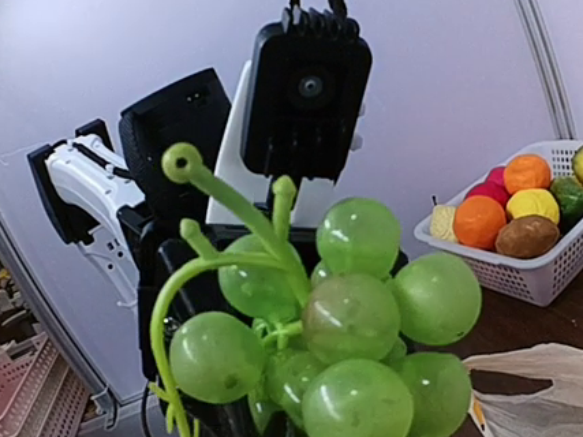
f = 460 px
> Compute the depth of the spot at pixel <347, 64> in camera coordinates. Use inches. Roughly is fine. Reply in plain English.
Roughly 5 inches.
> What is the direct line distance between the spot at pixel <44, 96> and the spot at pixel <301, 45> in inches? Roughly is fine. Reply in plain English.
Estimated: 25 inches.
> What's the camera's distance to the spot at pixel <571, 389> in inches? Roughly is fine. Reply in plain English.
Depth: 11 inches.
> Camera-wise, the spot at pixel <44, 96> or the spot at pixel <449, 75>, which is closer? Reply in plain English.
It looks like the spot at pixel <44, 96> is nearer.
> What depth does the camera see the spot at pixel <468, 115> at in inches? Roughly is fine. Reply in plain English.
The depth is 30 inches.
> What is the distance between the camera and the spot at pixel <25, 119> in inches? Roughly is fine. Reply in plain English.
25 inches from the camera.
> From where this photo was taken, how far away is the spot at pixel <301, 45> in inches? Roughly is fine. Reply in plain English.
Looks like 5 inches.
